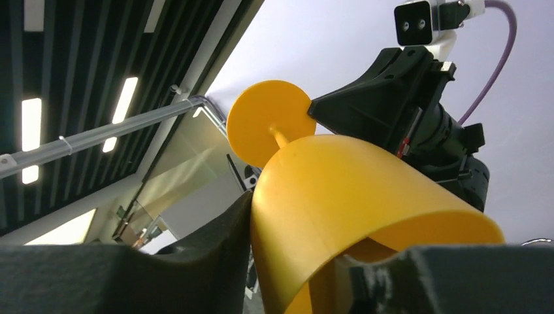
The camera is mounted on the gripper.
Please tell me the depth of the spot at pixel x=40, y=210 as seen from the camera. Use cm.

Roughly 330.4 centimetres from the viewpoint.

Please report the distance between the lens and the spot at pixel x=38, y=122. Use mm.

It's 2132 millimetres away.

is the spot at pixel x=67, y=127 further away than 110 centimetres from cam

yep

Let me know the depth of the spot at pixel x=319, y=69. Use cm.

77.4 centimetres, roughly.

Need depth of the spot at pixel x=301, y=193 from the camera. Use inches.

The depth is 3.8 inches.

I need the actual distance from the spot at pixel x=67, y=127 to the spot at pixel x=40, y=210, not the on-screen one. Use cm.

It's about 159.3 centimetres.

